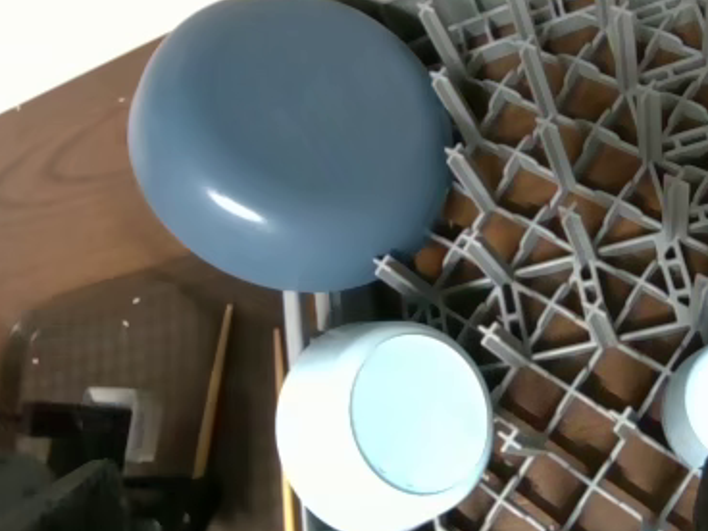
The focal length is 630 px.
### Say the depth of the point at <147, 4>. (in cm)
60.7 cm

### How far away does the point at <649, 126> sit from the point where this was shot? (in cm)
33.1 cm

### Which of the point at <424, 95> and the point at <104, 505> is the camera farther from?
the point at <424, 95>

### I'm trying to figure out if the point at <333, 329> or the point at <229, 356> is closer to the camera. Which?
the point at <333, 329>

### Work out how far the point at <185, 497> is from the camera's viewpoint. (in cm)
39.2 cm

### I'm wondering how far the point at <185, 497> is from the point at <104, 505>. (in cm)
33.7 cm

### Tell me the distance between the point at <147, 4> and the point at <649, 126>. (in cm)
47.8 cm

